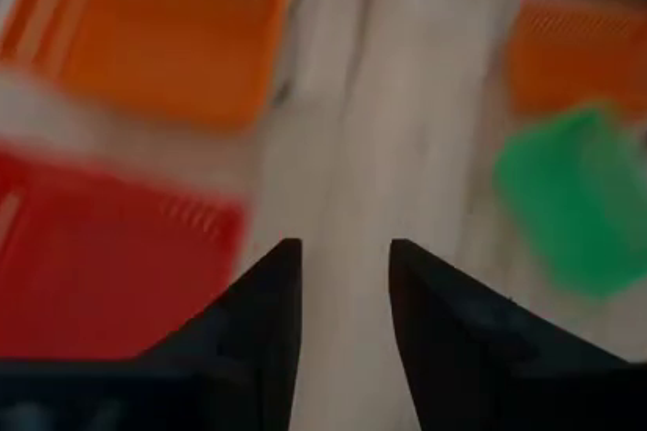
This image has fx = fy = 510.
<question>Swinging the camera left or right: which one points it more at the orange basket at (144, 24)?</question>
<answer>left</answer>
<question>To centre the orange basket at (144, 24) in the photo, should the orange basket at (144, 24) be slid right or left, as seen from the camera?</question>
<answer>right</answer>
